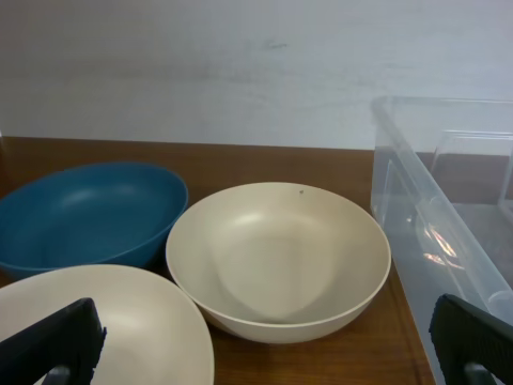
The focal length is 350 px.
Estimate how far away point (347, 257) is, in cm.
34.3
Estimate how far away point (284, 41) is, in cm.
53.9
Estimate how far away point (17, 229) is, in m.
0.370
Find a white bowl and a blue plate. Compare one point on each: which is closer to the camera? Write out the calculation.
White bowl: pixel (280, 250), depth ≈ 37.3 cm
Blue plate: pixel (94, 214), depth ≈ 42.6 cm
Depths: 37.3 < 42.6
Answer: white bowl
